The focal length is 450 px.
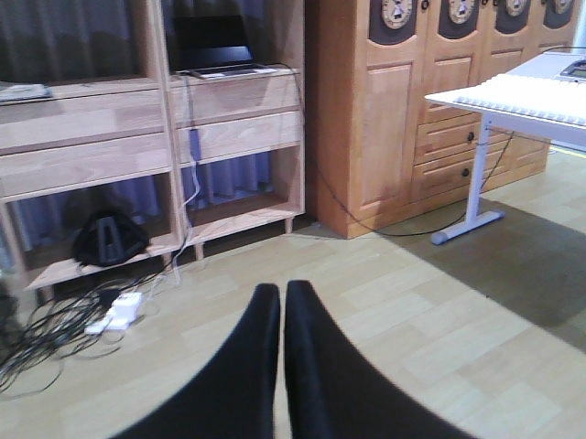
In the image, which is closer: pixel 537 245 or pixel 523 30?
pixel 537 245

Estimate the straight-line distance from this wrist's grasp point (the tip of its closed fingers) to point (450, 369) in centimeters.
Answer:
141.6

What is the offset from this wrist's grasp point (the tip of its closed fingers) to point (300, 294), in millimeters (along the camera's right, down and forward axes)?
(4, -8, -13)

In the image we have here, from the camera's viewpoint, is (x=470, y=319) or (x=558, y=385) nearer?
(x=558, y=385)

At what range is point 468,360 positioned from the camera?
1.394m

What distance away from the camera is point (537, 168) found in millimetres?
2792

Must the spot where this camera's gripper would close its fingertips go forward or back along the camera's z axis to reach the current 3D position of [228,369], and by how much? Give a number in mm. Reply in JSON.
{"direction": "back", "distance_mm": 43}

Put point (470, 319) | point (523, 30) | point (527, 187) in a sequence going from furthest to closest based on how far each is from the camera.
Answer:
point (527, 187) > point (523, 30) > point (470, 319)

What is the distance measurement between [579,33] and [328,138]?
1719 mm

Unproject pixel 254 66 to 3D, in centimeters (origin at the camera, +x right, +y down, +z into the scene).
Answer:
(-11.1, -55.1, 184.5)

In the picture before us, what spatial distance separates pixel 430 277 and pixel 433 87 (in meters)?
0.861

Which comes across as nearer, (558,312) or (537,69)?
(558,312)

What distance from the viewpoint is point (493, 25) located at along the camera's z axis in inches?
83.93

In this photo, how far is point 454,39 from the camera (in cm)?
202.3

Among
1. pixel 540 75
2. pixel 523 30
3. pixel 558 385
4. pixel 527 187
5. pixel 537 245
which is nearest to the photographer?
pixel 558 385

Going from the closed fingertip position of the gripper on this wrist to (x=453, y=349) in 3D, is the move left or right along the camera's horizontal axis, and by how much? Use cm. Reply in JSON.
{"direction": "right", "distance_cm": 54.0}

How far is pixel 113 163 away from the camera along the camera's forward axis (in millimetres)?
1626

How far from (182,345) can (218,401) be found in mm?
1519

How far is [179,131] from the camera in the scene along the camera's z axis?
1696 millimetres

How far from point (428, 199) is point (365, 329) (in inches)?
39.65

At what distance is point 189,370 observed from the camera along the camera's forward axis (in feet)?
4.545

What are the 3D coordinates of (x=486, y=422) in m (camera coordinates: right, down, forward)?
(0.533, 0.572, 1.194)

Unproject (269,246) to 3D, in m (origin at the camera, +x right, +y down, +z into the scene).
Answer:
(-0.054, 0.203, 2.063)

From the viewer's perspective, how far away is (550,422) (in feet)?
3.877

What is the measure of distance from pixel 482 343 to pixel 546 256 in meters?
0.693

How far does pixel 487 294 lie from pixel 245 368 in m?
1.817

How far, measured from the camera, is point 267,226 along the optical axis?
2.249 m
